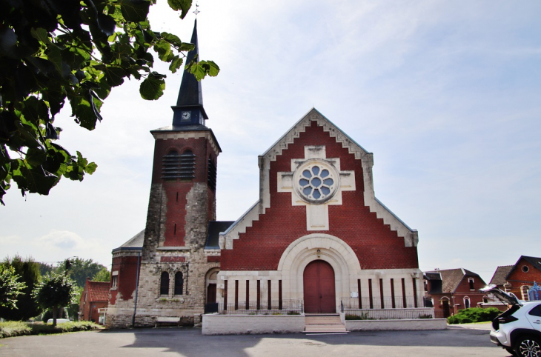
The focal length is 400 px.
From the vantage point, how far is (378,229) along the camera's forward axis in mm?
20500

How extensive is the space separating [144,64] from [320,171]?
61.1ft

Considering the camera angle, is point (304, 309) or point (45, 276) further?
point (45, 276)

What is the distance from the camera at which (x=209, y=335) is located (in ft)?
58.5

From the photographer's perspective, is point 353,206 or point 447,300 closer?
point 353,206

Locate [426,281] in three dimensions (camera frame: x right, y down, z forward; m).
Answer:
(19.34, 12.82, 50.06)

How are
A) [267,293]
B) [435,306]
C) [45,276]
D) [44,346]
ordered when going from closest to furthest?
1. [44,346]
2. [267,293]
3. [45,276]
4. [435,306]

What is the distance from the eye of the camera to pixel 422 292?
1939cm

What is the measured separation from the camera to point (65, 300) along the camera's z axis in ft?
83.4

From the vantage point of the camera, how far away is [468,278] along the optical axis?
4881 cm

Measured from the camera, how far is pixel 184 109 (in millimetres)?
31531

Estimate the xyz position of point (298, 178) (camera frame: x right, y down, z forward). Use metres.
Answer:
(1.49, -0.02, 21.67)

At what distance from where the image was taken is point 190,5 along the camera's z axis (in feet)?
10.6

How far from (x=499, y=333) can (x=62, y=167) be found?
10.4 metres

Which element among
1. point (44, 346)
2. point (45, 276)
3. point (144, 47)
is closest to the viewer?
point (144, 47)

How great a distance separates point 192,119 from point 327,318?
61.5 feet

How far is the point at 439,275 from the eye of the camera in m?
51.4

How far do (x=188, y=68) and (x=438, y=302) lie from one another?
52640 millimetres

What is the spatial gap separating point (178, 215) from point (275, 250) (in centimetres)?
1041

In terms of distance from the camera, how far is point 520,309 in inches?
380

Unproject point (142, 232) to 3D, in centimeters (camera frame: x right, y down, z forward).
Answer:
(-984, 419, 3108)

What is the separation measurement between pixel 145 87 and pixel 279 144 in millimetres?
18715

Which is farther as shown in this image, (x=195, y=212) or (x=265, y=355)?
(x=195, y=212)
